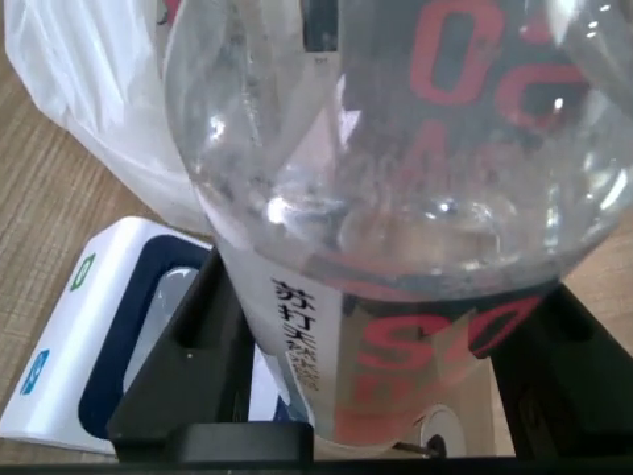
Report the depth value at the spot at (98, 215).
0.238 m, roughly.
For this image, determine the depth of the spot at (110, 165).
0.228 m or so.
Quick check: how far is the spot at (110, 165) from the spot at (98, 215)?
The distance is about 0.030 m.
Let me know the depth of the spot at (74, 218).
0.230 m from the camera.
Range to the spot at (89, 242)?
About 0.220 m.
